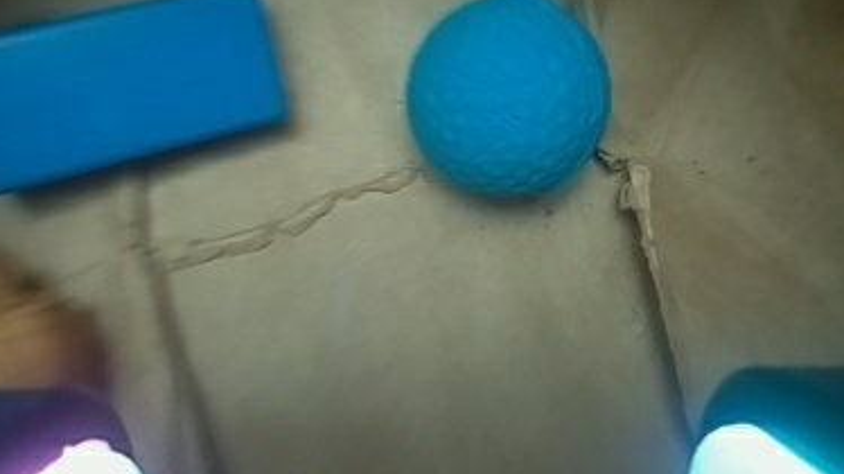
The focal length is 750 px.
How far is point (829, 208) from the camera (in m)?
0.174
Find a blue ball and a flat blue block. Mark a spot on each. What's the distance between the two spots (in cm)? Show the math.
Blue ball: pixel (508, 93), depth: about 13.6 cm
Flat blue block: pixel (111, 89), depth: about 14.4 cm
Gap across the image: about 7.6 cm
Depth gap = 14.4 - 13.6 = 0.8 cm
Straight-line distance = sqrt(gap across the image^2 + depth gap^2) = sqrt(7.6^2 + 0.8^2) = 7.6 cm
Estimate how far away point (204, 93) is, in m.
0.148
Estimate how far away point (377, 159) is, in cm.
16.5
